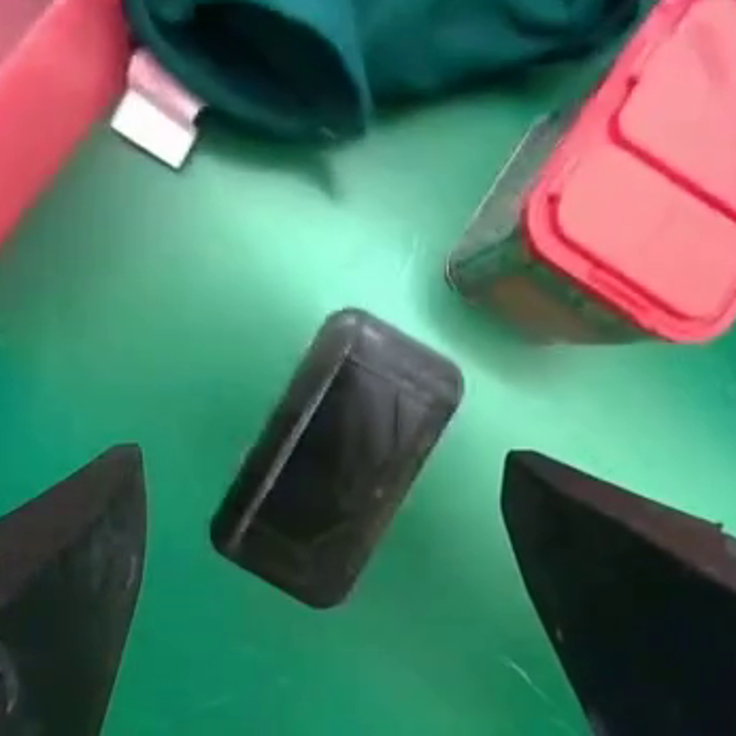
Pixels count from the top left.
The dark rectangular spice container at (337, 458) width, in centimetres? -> The true width of the dark rectangular spice container at (337, 458) is 3.1 centimetres.
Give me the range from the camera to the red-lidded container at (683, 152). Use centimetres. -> The red-lidded container at (683, 152) sits 13.6 centimetres from the camera.
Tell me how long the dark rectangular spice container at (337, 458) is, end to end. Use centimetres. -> At full length, the dark rectangular spice container at (337, 458) measures close to 5.8 centimetres.
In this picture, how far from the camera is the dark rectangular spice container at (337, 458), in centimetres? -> The depth of the dark rectangular spice container at (337, 458) is 13.8 centimetres.
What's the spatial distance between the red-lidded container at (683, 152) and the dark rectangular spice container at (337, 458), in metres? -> Measured point to point, the red-lidded container at (683, 152) and the dark rectangular spice container at (337, 458) are 0.092 metres apart.
